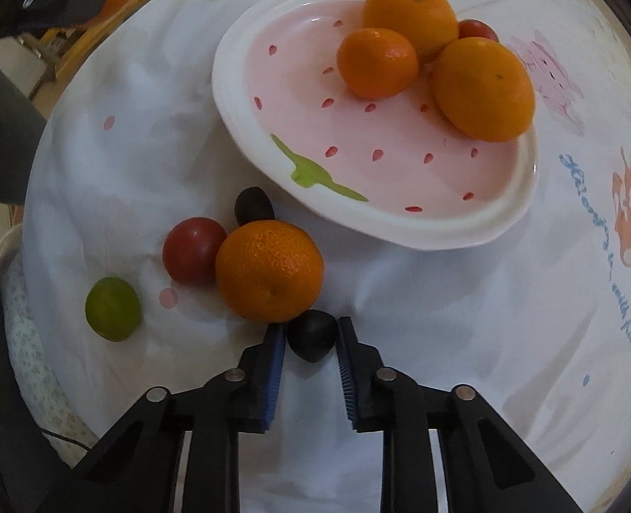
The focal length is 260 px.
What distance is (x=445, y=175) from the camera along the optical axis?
12.9cm

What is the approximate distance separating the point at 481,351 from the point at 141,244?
190 millimetres

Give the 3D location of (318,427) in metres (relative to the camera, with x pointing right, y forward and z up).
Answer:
(0.002, 0.108, -0.082)

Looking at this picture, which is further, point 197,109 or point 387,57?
point 197,109

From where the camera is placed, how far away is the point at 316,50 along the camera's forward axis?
129 mm

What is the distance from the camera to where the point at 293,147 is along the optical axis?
0.118 m

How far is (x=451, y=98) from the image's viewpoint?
10.7cm

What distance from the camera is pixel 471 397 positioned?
61mm

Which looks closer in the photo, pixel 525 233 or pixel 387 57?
pixel 387 57

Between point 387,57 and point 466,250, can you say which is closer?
point 387,57

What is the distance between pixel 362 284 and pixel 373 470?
4.10 inches

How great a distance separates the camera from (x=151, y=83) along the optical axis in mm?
120

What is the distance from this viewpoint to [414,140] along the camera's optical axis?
13.1 centimetres

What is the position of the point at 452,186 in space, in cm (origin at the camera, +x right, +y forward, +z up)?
(7.4, 12.6, 3.8)

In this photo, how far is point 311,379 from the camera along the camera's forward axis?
0.114m

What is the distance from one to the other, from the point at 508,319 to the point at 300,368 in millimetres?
117

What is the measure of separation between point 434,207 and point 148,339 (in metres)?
0.159

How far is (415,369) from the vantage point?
116mm

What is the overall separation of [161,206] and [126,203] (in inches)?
0.97

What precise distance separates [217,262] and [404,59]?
0.127m

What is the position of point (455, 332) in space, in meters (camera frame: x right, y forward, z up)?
(0.071, 0.116, -0.038)
